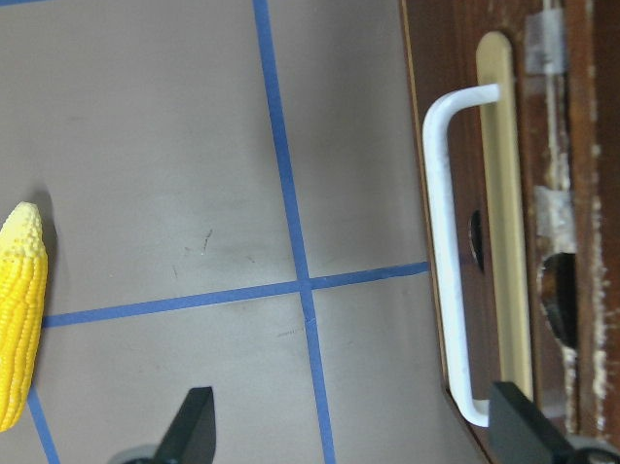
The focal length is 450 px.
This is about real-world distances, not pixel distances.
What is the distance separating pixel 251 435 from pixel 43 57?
348 mm

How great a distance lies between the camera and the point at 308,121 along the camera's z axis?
0.344 metres

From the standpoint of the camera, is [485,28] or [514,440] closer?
[514,440]

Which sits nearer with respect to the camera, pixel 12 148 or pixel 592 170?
pixel 592 170

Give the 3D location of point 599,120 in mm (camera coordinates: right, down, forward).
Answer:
(88, -34, 137)

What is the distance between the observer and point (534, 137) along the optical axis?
173 mm

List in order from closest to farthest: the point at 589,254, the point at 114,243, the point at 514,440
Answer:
the point at 514,440
the point at 589,254
the point at 114,243

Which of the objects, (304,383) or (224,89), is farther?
(304,383)

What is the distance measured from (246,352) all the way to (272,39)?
25.2 centimetres

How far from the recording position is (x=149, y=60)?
32.9 centimetres

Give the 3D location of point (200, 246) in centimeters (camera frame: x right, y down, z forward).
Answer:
(-8.8, 1.2, 36.3)

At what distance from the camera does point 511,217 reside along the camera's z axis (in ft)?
0.645

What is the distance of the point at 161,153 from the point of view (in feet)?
1.131

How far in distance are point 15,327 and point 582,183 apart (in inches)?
14.30

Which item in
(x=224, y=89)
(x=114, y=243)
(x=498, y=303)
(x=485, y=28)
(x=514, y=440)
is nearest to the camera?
(x=514, y=440)

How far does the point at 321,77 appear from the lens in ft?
1.106

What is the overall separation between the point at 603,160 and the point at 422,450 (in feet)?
1.180

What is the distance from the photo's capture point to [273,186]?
355mm

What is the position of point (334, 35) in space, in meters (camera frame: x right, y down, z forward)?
(0.018, -0.144, 0.331)

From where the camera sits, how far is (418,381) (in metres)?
0.401

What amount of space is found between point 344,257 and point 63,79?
0.818 feet

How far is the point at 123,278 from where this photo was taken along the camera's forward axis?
367mm

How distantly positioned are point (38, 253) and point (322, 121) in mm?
232
